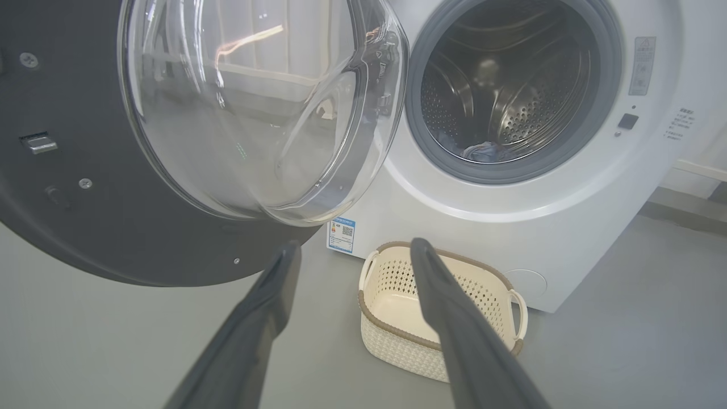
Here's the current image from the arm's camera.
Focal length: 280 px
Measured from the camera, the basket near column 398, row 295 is 630 millimetres away.
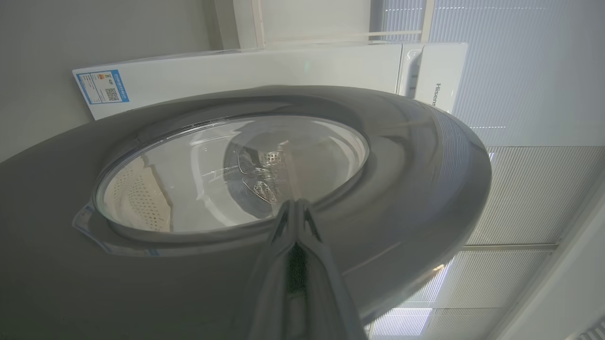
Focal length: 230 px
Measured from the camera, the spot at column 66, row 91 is 435 millimetres away.
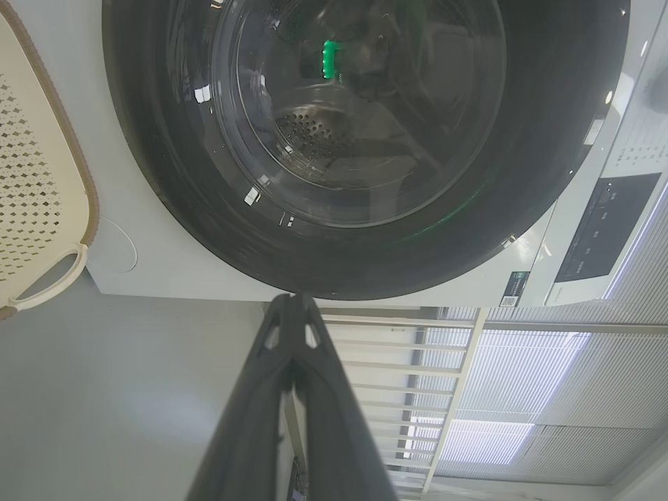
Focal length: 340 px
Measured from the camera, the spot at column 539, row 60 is 289 millimetres away.
